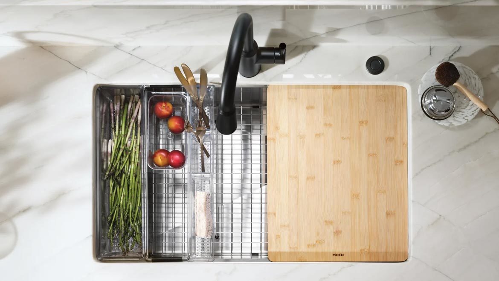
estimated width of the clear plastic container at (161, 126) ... 10.0 cm.
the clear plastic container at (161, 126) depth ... 115.4 cm.
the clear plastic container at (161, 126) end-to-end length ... 19.3 cm.
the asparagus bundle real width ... 8.7 cm.
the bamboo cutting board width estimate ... 33.8 cm.
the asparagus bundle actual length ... 39.5 cm.
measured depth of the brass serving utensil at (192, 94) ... 104.0 cm.
